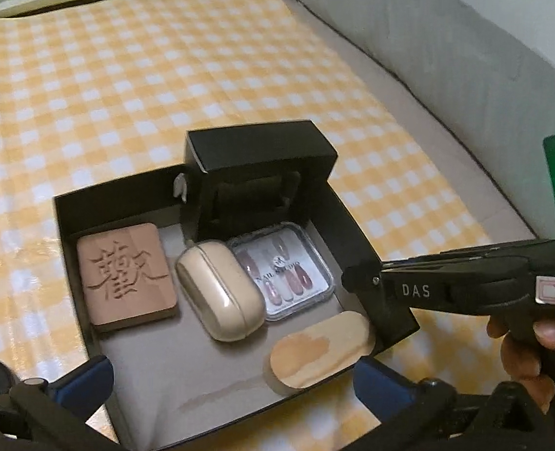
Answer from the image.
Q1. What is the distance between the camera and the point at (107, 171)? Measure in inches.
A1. 12.0 in

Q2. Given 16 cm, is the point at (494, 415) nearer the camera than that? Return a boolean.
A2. true

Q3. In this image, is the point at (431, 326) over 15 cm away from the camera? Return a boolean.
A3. true

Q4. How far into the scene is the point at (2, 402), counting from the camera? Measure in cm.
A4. 6.8 cm

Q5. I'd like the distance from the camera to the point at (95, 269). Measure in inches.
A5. 9.2 in

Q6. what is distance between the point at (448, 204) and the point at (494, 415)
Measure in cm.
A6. 40.3 cm

